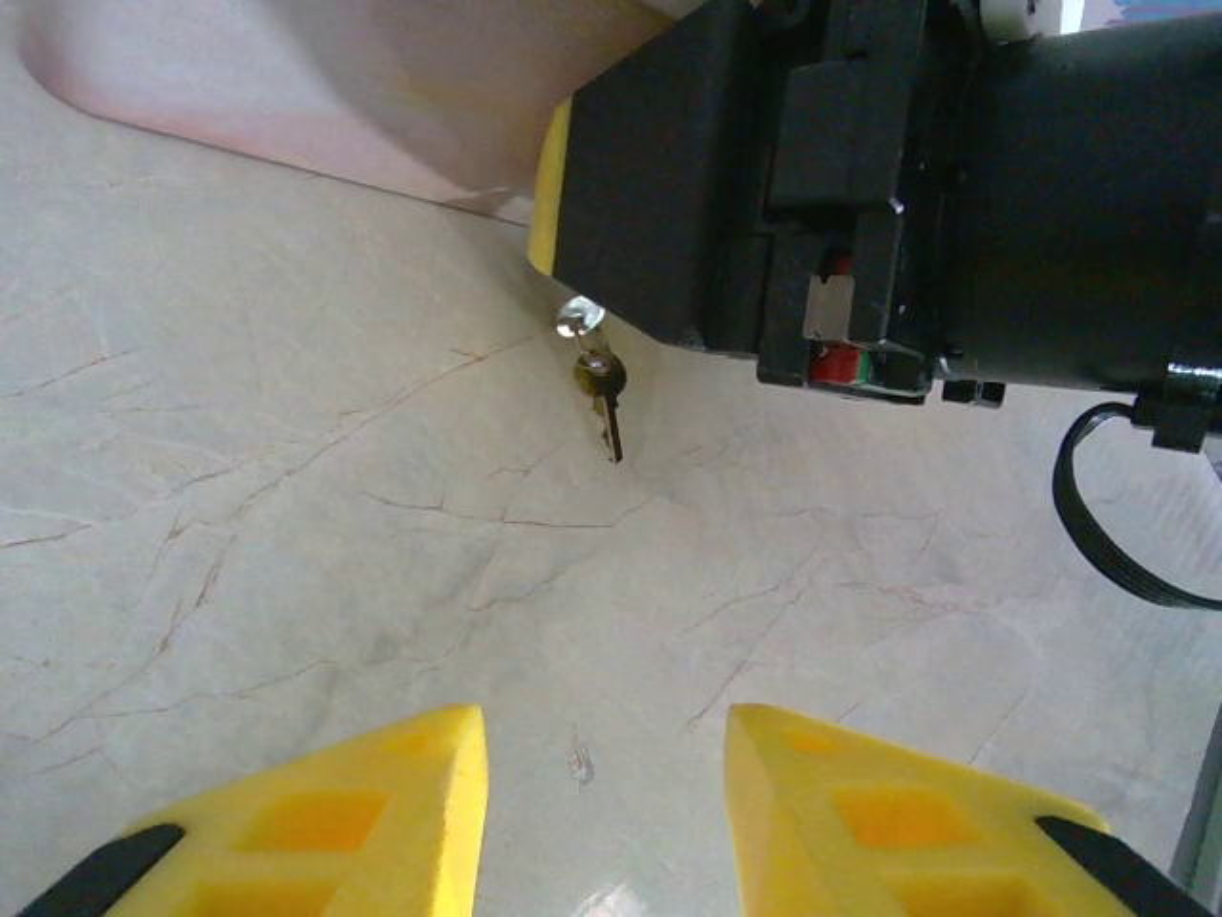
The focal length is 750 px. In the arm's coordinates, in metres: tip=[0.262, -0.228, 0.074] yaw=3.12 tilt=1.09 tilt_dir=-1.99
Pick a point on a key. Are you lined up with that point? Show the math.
Key: pixel (604, 405)
Spot straight below the gripper: (411, 785)
Gap right in the picture ≈ 0.039 m
Gap up in the picture ≈ 0.092 m
Picture right, in the arm's axes = (cos(yaw), sin(yaw)) = (cos(3.12), sin(3.12)) = (-1.000, 0.022)
Picture up, in the arm's axes = (-sin(yaw), cos(yaw)) = (-0.022, -1.000)
Move = gap right * picture right + gap up * picture up = 0.039 * (-1.000, 0.022) + 0.092 * (-0.022, -1.000) = (-0.041, -0.091) m
New position = tip + move = (0.262, -0.228) + (-0.041, -0.091) = (0.221, -0.319) m
Distance to move = sqrt((-0.041)^2 + (-0.091)^2) = 0.100 m
Lined up (within 0.02 m)? 0.100 >= 0.02, so no
